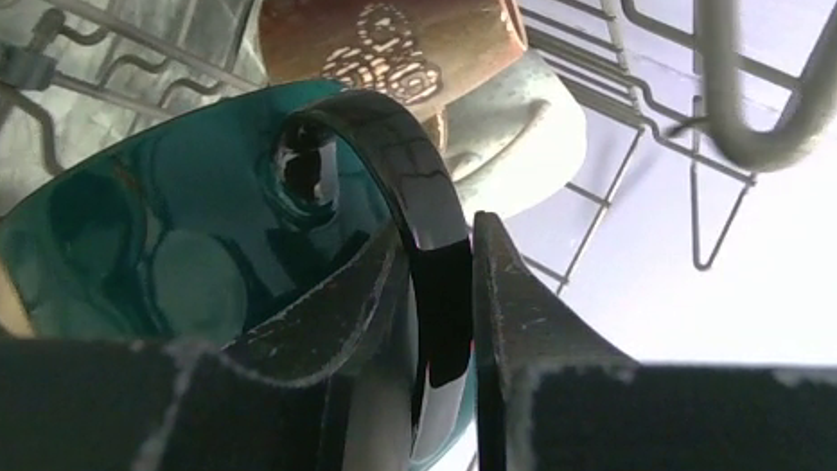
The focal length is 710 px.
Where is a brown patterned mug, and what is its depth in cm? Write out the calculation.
Position in the image: (417, 29)
Edge pixels: (268, 74), (519, 11)
Size in pixels = √((519 - 268)² + (74 - 11)²) = 259 px
Physical size ≈ 9.1 cm
Distance = focal length · physical size / size in pixels = 710 · 9.1 / 259 = 24.9 cm
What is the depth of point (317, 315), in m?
0.089
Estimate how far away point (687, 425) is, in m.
0.032
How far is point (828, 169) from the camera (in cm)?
47.4
